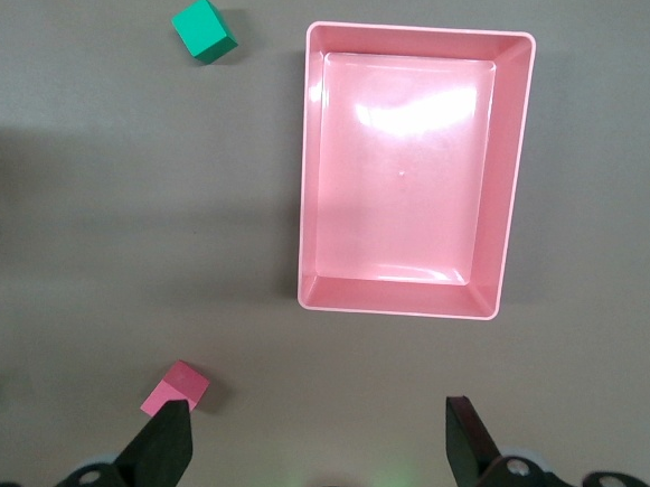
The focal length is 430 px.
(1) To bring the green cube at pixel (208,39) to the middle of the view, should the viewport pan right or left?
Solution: left
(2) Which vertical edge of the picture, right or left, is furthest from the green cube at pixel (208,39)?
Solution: right
